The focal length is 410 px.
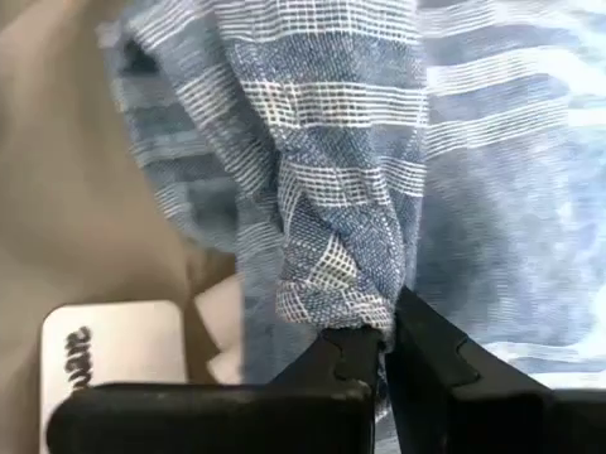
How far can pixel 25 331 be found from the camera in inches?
5.11

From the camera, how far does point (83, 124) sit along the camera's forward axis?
0.440 feet

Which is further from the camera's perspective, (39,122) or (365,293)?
(39,122)

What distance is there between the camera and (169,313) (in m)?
0.148

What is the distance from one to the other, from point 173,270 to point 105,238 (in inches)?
0.96

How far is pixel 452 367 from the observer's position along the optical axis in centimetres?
6.1

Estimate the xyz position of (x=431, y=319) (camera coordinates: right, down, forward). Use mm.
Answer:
(26, 18, 80)

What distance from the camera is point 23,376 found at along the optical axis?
5.11 inches

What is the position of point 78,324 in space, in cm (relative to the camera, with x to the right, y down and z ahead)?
(-7.2, 3.1, 13.5)

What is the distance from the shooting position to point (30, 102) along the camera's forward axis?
0.421 feet

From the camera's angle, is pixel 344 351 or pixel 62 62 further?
pixel 62 62

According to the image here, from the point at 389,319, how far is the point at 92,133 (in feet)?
0.365

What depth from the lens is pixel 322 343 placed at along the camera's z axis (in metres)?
0.071

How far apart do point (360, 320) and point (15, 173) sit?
0.378 ft

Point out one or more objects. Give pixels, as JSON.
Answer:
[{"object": "white label", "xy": [112, 347]}]

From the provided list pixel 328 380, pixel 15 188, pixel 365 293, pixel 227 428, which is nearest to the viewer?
pixel 227 428

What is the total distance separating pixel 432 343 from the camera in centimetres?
6.9

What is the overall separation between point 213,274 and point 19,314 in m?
0.060
